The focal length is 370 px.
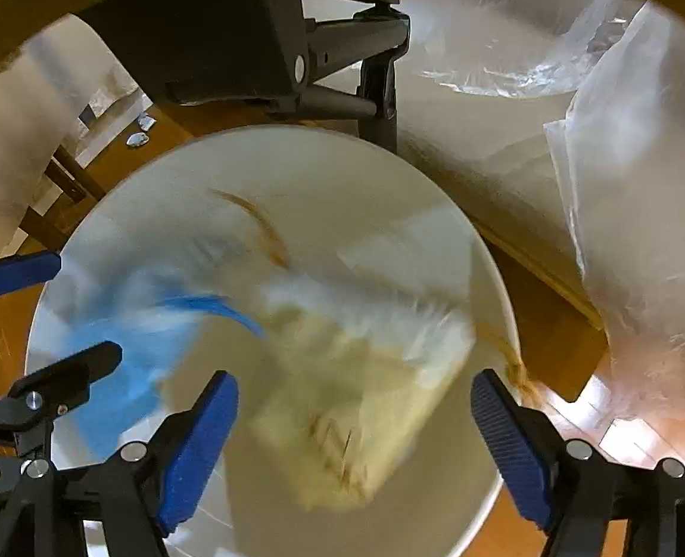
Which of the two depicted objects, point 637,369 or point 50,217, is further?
point 50,217

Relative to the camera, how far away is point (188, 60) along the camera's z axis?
0.374 ft

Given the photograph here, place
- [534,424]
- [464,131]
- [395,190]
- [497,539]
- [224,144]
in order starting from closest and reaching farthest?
1. [534,424]
2. [395,190]
3. [224,144]
4. [464,131]
5. [497,539]

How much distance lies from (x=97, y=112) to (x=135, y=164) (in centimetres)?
30.3

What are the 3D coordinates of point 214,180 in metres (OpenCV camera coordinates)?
(-0.081, -0.062, 0.216)

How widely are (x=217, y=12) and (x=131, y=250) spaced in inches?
6.59

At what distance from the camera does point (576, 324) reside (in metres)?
0.801

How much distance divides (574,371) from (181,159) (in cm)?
94.4

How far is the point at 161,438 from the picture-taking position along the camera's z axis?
0.074 metres

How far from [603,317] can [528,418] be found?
458 millimetres

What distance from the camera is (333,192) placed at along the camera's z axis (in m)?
0.199

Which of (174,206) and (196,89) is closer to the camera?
(196,89)

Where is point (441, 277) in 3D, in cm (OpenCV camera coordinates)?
(4.7, 0.0, 16.8)

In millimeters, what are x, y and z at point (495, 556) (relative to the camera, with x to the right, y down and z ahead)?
(368, 682, 644)

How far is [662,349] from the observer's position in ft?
0.958

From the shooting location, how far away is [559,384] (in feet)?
2.529

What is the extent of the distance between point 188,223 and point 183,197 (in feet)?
0.056

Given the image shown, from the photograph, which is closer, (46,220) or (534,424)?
(534,424)

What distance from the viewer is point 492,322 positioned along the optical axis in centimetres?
14.4

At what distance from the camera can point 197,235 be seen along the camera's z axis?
0.733 feet

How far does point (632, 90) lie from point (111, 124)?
171.9 centimetres

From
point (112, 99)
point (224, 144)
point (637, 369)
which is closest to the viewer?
point (224, 144)

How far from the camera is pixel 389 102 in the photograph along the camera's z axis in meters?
0.456
